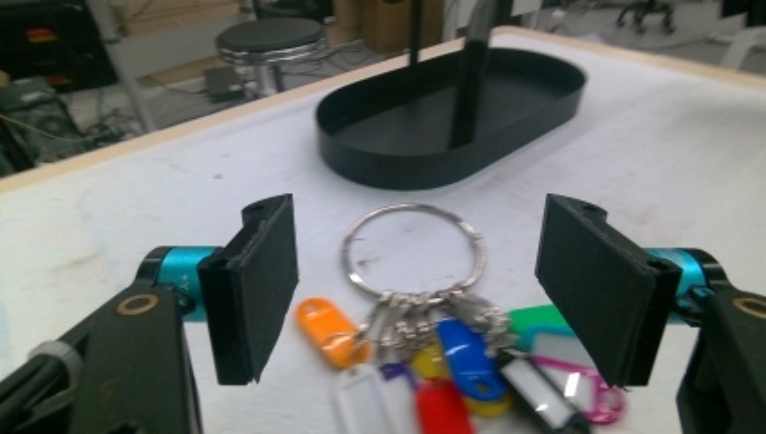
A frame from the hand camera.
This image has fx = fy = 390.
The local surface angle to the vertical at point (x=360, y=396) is 78 degrees.
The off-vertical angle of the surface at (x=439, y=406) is 87 degrees.
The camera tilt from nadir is 51 degrees.
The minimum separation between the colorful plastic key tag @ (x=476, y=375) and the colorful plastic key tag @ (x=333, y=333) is 3.2 cm.
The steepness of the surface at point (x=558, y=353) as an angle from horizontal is 7 degrees.
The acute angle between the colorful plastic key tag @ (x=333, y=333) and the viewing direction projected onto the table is 37 degrees.
